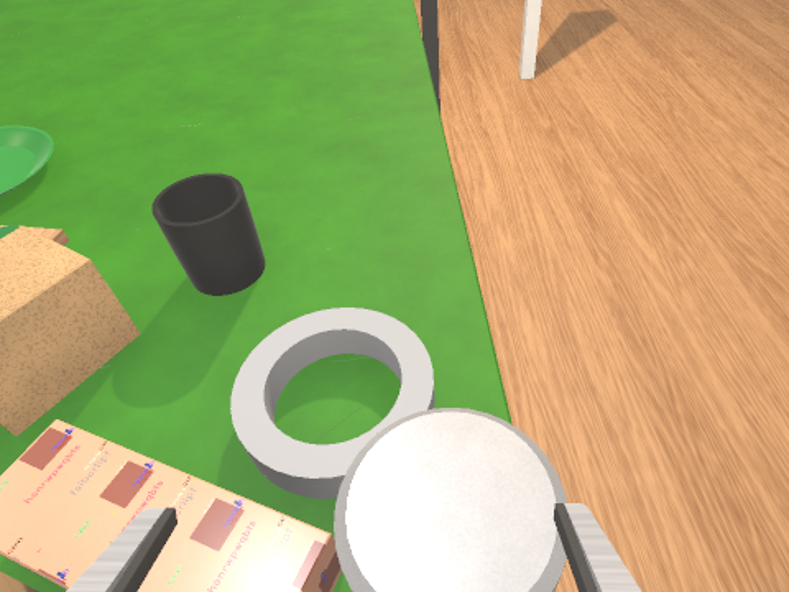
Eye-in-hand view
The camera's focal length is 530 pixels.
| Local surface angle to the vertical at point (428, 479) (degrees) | 90 |
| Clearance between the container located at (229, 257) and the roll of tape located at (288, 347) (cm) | 7.0 |
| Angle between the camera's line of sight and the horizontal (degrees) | 46 |
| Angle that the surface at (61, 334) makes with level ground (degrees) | 90 |
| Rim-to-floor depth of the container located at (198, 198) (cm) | 5.9 |
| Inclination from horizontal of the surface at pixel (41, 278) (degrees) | 1 |
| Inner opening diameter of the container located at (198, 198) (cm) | 5.2 |
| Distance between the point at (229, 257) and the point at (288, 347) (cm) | 8.8 |
